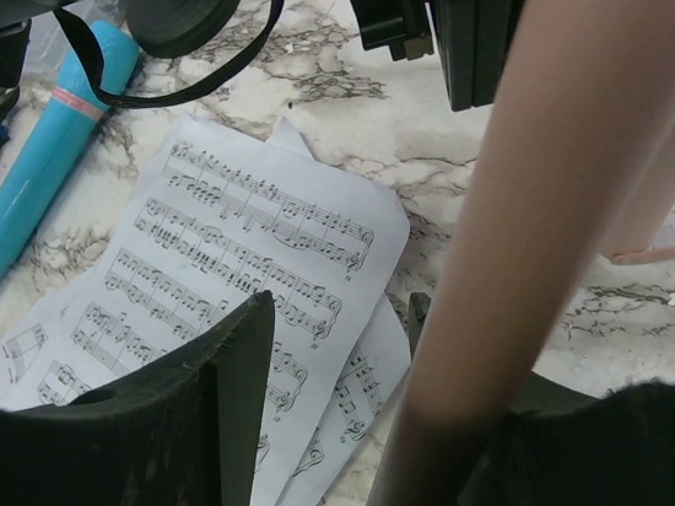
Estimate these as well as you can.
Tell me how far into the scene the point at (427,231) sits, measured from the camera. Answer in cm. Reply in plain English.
Somewhere near 25.8 cm.

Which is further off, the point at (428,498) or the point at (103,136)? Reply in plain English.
The point at (103,136) is further.

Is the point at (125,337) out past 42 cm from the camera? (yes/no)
no

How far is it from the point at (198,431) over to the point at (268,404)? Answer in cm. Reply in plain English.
Roughly 18.6 cm.

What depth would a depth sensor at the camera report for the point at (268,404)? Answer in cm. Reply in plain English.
It's 26.2 cm away.

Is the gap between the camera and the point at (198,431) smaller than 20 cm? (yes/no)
yes

